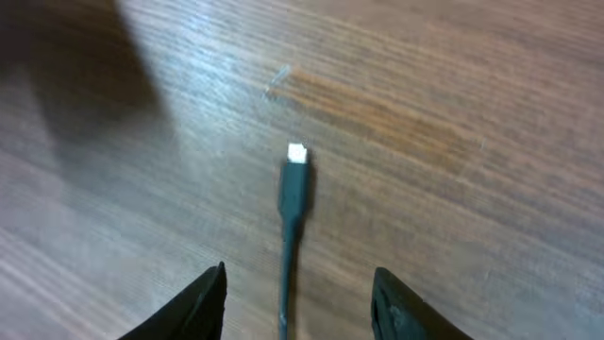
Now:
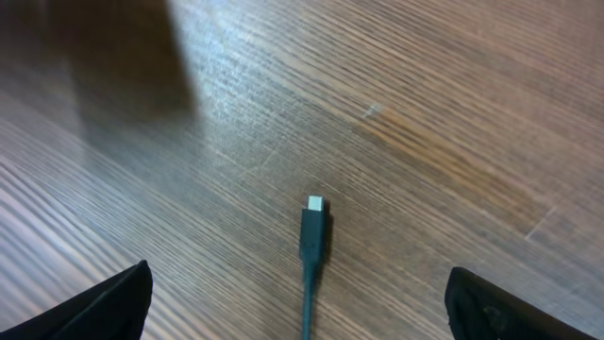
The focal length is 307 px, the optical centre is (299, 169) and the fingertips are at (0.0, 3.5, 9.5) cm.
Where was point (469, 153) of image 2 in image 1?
[389, 100]
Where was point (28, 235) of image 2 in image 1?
out of view
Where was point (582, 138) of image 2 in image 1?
[501, 65]
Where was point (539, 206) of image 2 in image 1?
[469, 144]
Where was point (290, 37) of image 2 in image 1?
[192, 13]
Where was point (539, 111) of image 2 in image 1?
[454, 45]
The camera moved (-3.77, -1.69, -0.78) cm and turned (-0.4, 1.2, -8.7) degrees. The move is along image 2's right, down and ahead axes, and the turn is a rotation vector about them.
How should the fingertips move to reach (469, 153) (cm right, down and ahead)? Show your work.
Match in image 1: (389, 100)
Lens distortion: small
Corrected for the turn = (389, 100) rotated by (0.4, -1.2, 8.7) degrees = (392, 112)
Shift in x = 392 - 469 = -77 px
Pixels from centre = 392 - 299 = 93 px
Depth = (focal length * move right - pixels from centre * move ahead) / shift = (307 * (-3.77) - 93 * (-0.78)) / (-77) = (-1157.39 - (-72.54)) / (-77) = -1084.85 / (-77) = 14.1 cm
Right of the camera = (x - centre x) * depth / focal length = (469 - 299) * 14.1 / 307 = 7.8 cm
Down from the camera = (y - centre y) * depth / focal length = (153 - 169) * 14.1 / 307 = -0.7 cm
Offset = (right, down, depth) - fingertips = (7.8, -0.7, 14.1) - (0.0, 3.5, 9.5) = (7.8, -4.2, 4.6) cm
Would the fingertips close on that exact spot? no
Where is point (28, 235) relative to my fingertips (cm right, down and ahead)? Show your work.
Match in image 1: out of view, so can't triangulate
Depth by eye: about 17.0 cm
Right of the camera: about -15.2 cm
Down from the camera: about 3.7 cm
Offset = (right, down, depth) - fingertips = (-15.2, 3.7, 17.0) - (0.0, 3.5, 9.5) = (-15.2, 0.2, 7.5) cm
Would the fingertips close on that exact spot? no
